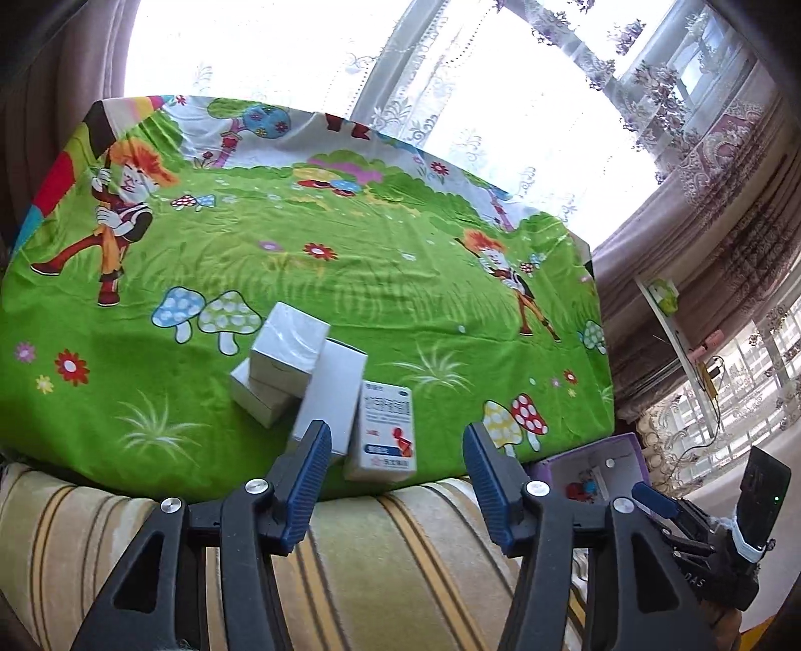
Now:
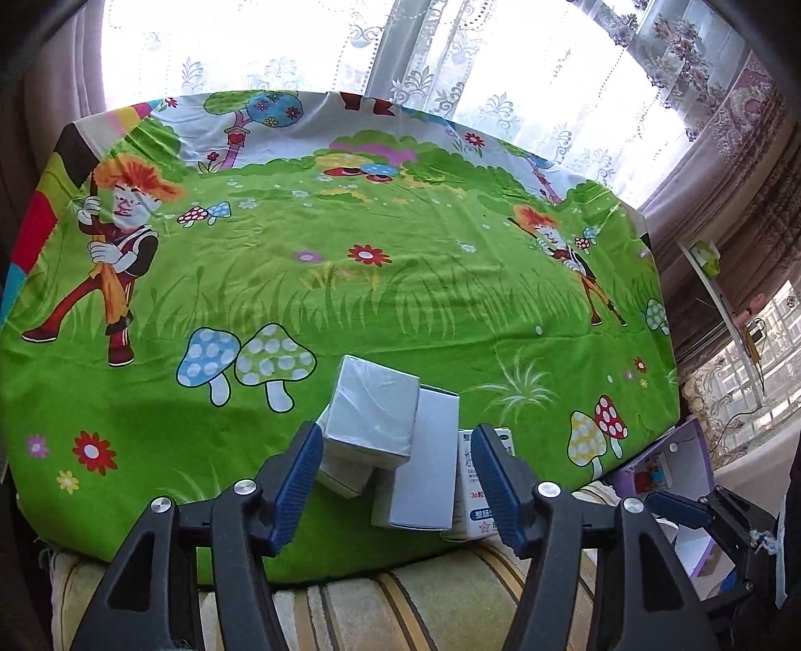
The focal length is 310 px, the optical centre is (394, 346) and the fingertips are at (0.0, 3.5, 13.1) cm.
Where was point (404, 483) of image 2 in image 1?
[310, 409]
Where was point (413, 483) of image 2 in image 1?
[317, 410]
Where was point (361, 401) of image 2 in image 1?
[284, 332]
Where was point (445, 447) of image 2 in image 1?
[348, 386]
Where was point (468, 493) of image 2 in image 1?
[364, 429]
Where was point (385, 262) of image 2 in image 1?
[333, 258]
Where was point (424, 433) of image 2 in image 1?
[332, 374]
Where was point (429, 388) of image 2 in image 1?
[343, 344]
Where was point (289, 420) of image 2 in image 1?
[232, 362]
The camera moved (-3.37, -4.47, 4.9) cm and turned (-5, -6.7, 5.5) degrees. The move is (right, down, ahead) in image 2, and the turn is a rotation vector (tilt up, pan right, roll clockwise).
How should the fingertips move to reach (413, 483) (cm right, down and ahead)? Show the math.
Same point in image 1: (317, 410)
Lens distortion: too large to triangulate
Estimated depth ≈ 15.1 cm
Right of the camera ≈ 1.0 cm
Down from the camera ≈ 7.2 cm
From the fingertips = (right, down, depth) − fingertips = (1.0, 7.2, 15.1) − (0.0, 3.5, 13.1) = (1.0, 3.7, 2.0) cm
Is that point where the fingertips would close? no
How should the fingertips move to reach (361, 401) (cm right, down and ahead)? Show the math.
Same point in image 1: (284, 332)
Lens distortion: small
Corrected for the turn = (284, 332) rotated by (5, 6.7, -5.5) degrees = (321, 314)
Parallax in y = 314 − 401 = -87 px
Pixels from centre = 314 − 346 = -32 px
Depth = (focal length × move down − pixels from centre × move ahead) ÷ parallax = (310 × (-4.47) − (-32) × 4.9) ÷ (-87) = (-1385.7 − (-156.8)) ÷ (-87) = -1228.9 ÷ (-87) = 14.1 cm
Right of the camera = (x − centre x) × depth ÷ focal length = (361 − 394) × 14.1 ÷ 310 = -1.5 cm
Down from the camera = (y − centre y) × depth ÷ focal length = (401 − 346) × 14.1 ÷ 310 = 2.5 cm
From the fingertips = (right, down, depth) − fingertips = (-1.5, 2.5, 14.1) − (0.0, 3.5, 13.1) = (-1.5, -1.0, 1.0) cm
Is that point where the fingertips would close? maybe
